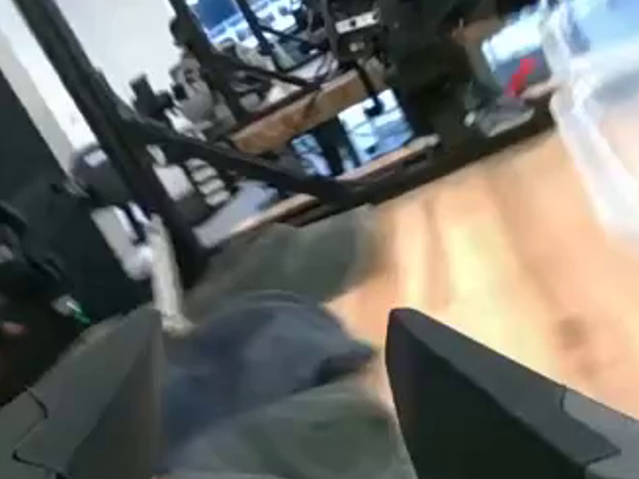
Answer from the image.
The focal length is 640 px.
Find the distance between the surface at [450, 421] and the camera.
87 mm.

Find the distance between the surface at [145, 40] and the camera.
3976 mm.

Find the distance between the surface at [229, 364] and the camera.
485 mm.

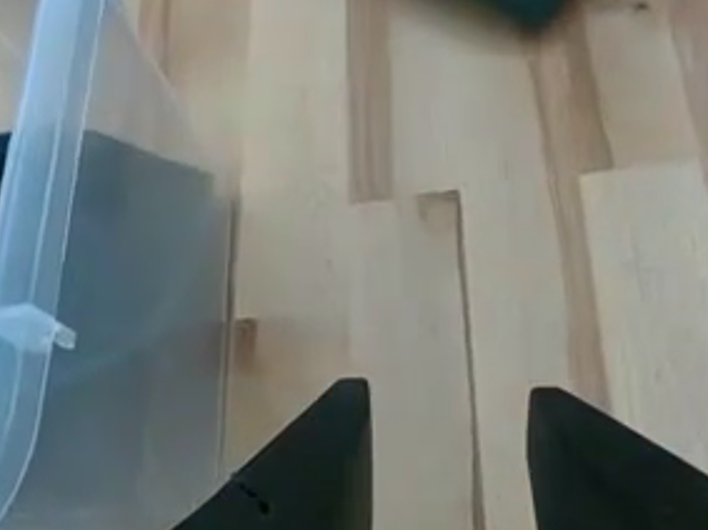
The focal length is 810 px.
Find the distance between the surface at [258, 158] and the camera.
333 mm.

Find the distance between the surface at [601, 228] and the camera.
286 mm.

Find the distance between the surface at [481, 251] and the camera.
294 mm.

